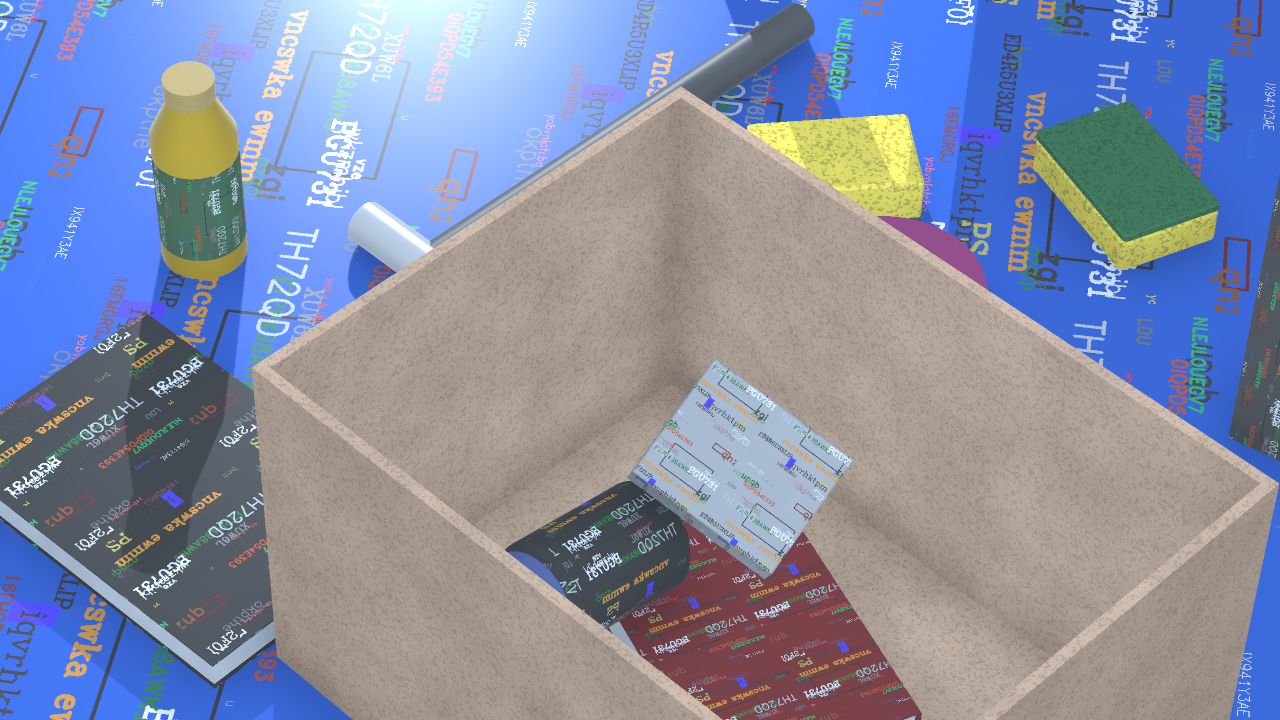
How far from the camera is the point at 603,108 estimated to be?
222.4cm

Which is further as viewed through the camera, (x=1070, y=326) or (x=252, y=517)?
(x=1070, y=326)

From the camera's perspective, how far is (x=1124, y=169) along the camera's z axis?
7.045 feet

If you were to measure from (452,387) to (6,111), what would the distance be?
47.0 centimetres

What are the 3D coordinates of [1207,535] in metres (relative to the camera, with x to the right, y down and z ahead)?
(0.267, 0.083, 1.687)

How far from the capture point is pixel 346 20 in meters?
2.280

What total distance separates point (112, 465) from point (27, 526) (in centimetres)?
5.8

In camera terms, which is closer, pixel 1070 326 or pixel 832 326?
pixel 832 326

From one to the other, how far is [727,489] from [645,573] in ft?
0.199

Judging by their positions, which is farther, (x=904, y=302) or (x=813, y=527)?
(x=813, y=527)

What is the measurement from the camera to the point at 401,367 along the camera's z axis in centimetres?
184.0

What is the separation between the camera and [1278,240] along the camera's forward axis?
191.9 centimetres

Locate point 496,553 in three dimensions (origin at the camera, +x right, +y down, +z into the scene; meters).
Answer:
(-0.067, 0.090, 1.672)

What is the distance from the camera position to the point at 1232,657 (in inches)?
70.56

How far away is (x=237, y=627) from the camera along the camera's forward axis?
1900mm

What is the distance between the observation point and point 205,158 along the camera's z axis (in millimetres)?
2047

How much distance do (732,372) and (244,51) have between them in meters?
0.531
